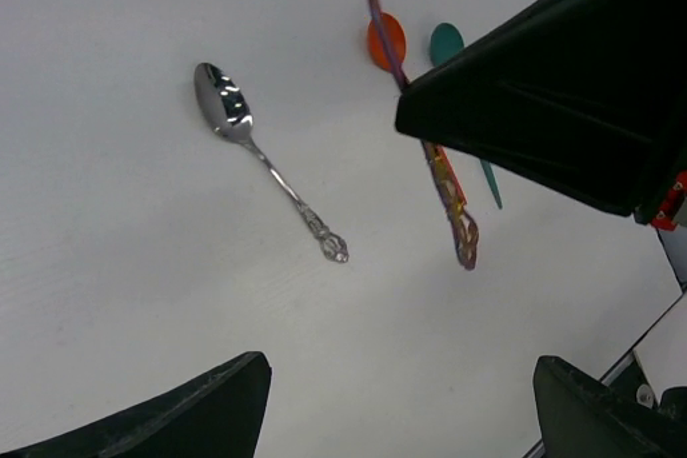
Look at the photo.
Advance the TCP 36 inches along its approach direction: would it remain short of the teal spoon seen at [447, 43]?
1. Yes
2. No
2
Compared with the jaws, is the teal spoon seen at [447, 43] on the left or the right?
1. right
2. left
1
